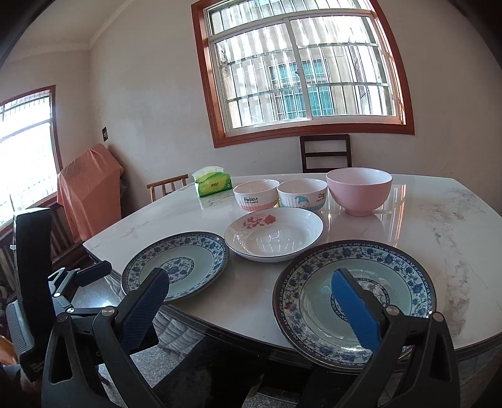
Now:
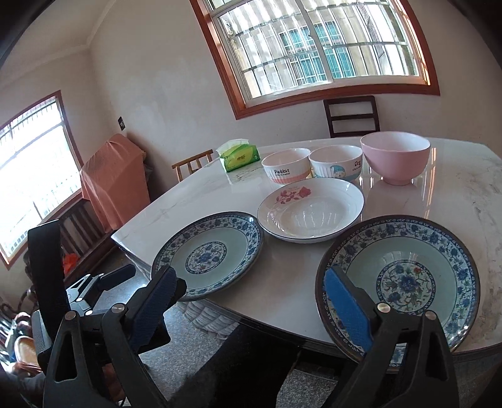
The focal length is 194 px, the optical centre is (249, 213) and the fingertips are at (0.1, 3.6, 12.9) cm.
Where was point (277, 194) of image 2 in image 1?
[244, 219]
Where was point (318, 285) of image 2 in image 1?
[275, 295]
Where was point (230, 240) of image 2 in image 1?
[198, 257]
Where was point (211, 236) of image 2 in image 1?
[181, 252]
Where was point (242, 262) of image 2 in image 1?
[208, 276]
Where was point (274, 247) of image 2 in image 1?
[237, 264]
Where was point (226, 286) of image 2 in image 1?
[191, 294]
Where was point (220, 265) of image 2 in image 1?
[187, 277]
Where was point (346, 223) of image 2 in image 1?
[305, 245]
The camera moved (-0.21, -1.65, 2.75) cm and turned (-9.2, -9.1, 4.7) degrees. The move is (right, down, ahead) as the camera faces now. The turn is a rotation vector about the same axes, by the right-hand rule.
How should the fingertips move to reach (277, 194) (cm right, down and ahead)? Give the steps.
In image 1: (244, 219)
Lens distortion: small
With the camera's turn undone = (244, 219) rotated by (9.2, 9.1, -4.7) degrees = (274, 187)
Parallax in y = 187 - 194 = -7 px, too small to triangulate
Depth: about 34.9 cm
Right of the camera = (x - centre x) * depth / focal length = (277 - 249) * 34.9 / 194 = 5.0 cm
Down from the camera = (y - centre y) * depth / focal length = (194 - 213) * 34.9 / 194 = -3.4 cm
Offset = (right, down, depth) - fingertips = (5.0, -3.4, 34.9) - (0.1, 3.6, 12.9) = (4.9, -7.0, 22.0) cm
Between the fingers? no
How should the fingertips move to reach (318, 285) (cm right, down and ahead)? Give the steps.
In image 1: (275, 295)
Lens distortion: small
With the camera's turn undone = (275, 295) rotated by (9.2, 9.1, -4.7) degrees = (310, 259)
Parallax in y = 259 - 285 = -26 px
Pixels from centre = 259 - 213 = 46 px
Depth = (focal length * move down - pixels from centre * move ahead) / parallax = (194 * (-1.65) - 46 * 2.75) / (-26) = (-320.1 - 126.5) / (-26) = -446.6 / (-26) = 17.2 cm
Right of the camera: about 6.8 cm
Down from the camera: about 7.0 cm
Offset = (right, down, depth) - fingertips = (6.8, 7.0, 17.2) - (0.1, 3.6, 12.9) = (6.7, 3.4, 4.3) cm
Between the fingers? no
